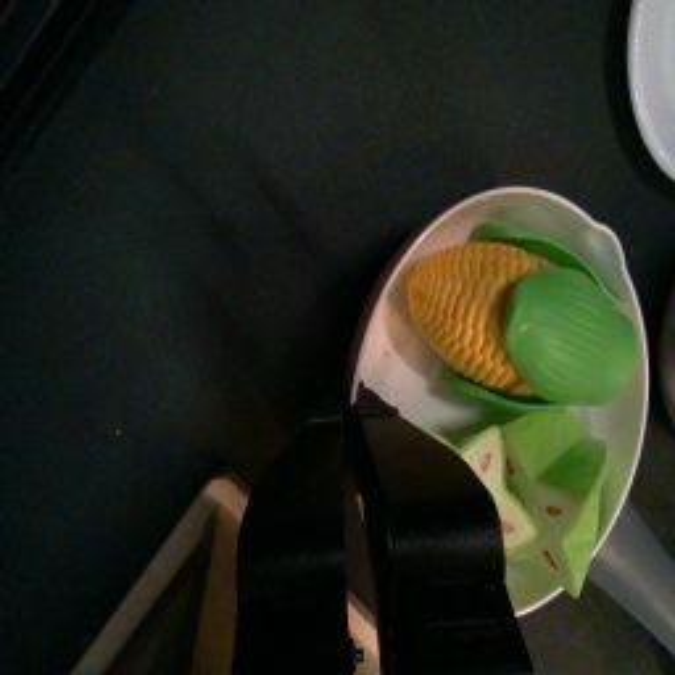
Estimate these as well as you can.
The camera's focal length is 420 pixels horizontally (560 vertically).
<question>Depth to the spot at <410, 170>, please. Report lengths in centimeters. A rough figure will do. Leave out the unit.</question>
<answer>17</answer>
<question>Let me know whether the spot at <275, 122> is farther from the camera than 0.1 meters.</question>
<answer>yes</answer>
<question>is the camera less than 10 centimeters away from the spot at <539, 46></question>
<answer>no</answer>
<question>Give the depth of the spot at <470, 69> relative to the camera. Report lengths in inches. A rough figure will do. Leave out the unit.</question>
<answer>7</answer>
